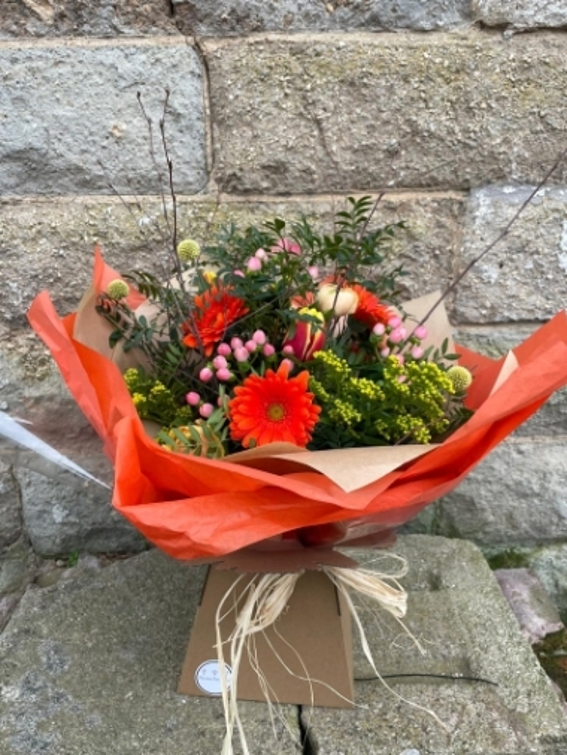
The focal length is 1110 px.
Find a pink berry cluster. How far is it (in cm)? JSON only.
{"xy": [232, 364], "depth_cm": 105.7}
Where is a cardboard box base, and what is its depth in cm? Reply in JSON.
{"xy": [278, 646], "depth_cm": 109.4}
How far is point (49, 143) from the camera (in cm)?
133.0
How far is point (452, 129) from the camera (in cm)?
133.8
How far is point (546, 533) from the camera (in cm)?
149.2
